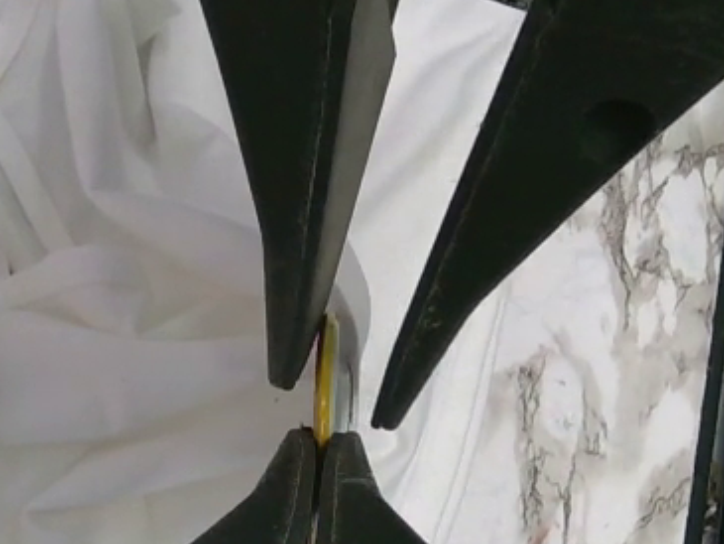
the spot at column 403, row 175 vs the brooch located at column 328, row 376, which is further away the spot at column 403, row 175
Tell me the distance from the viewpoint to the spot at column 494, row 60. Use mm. 332 mm
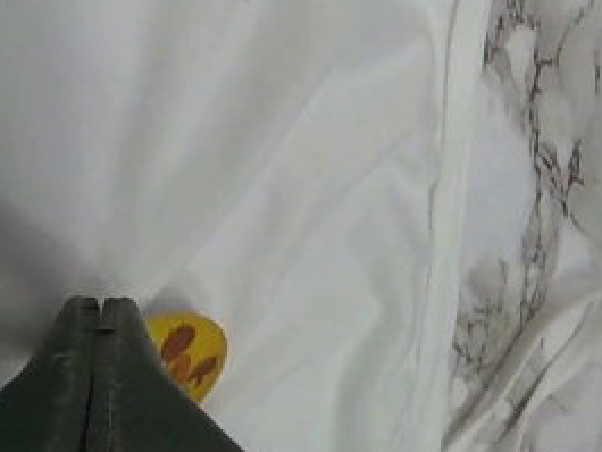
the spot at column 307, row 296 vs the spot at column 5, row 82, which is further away the spot at column 307, row 296
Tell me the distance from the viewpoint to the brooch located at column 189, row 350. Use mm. 168 mm
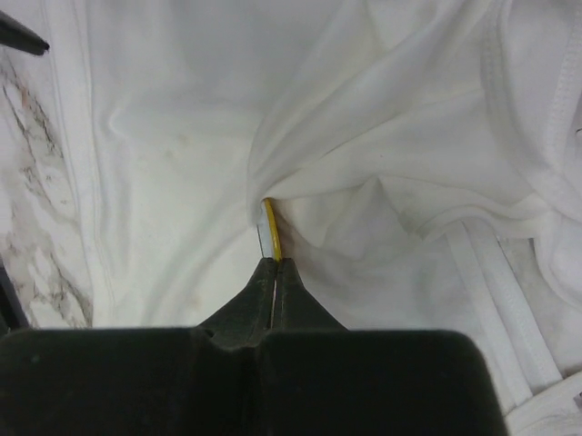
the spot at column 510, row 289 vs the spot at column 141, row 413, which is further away the spot at column 510, row 289
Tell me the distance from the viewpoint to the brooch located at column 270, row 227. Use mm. 167 mm
